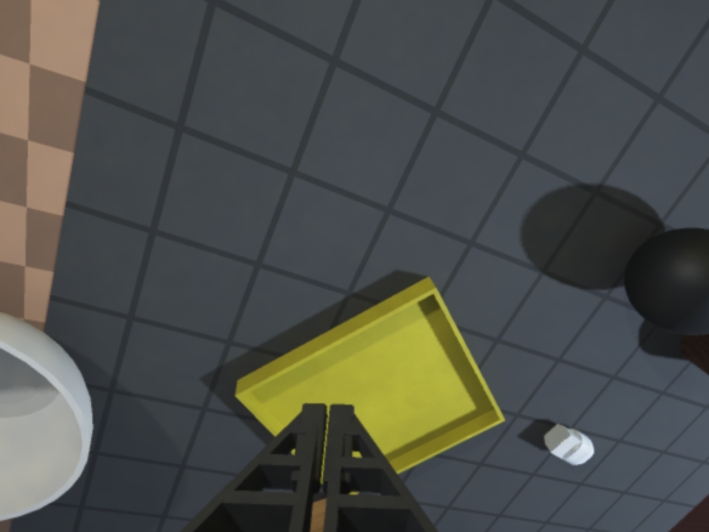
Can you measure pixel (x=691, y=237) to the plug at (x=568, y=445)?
Somewhere around 0.163 metres.
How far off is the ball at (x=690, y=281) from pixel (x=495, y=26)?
~0.149 metres
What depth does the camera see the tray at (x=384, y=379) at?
About 0.250 metres.
